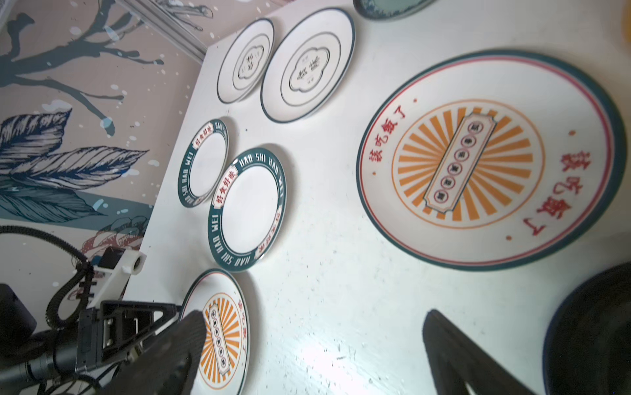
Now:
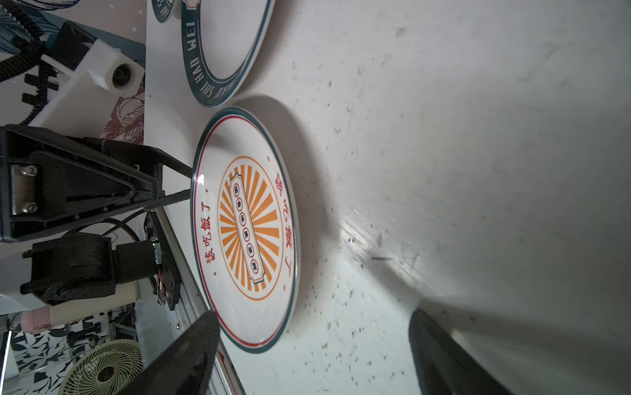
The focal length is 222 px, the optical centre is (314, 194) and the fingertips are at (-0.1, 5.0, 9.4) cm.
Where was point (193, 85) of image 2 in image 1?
[215, 253]
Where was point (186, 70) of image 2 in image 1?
[209, 243]
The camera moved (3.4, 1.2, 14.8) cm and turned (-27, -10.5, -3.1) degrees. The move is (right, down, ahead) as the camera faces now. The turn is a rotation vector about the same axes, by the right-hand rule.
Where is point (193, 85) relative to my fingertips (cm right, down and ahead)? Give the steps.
Same point in image 1: (215, 253)
Lens distortion: small
With the camera's turn undone = (215, 253) rotated by (27, 10.5, 3.1) degrees = (262, 142)
Parallax in x = 262 − 193 = 69 px
Pixels from centre = 262 − 314 = -52 px
Depth = (focal length × move right − pixels from centre × move ahead) ÷ parallax = (222 × 3.4 − (-52) × 14.8) ÷ 69 = (754.8 − (-769.6)) ÷ 69 = 1524.4 ÷ 69 = 22.1 cm
Right of the camera ≈ -12.1 cm
Down from the camera ≈ -10.1 cm
Offset = (right, down, depth) − fingertips = (-12.1, -10.1, 22.1) − (-0.1, 5.0, 9.4) = (-12.0, -15.1, 12.7) cm
Between the fingers? no
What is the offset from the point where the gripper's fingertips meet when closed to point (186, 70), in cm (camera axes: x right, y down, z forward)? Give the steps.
Same point in image 1: (209, 243)
Lens distortion: small
With the camera's turn undone = (209, 243) rotated by (27, 10.5, 3.1) degrees = (255, 132)
Parallax in x = 255 − 186 = 69 px
Pixels from centre = 255 − 314 = -59 px
Depth = (focal length × move right − pixels from centre × move ahead) ÷ parallax = (222 × 3.4 − (-59) × 14.8) ÷ 69 = (754.8 − (-873.2)) ÷ 69 = 1628 ÷ 69 = 23.6 cm
Right of the camera ≈ -13.6 cm
Down from the camera ≈ -12.3 cm
Offset = (right, down, depth) − fingertips = (-13.6, -12.3, 23.6) − (-0.1, 5.0, 9.4) = (-13.5, -17.3, 14.2) cm
Between the fingers? no
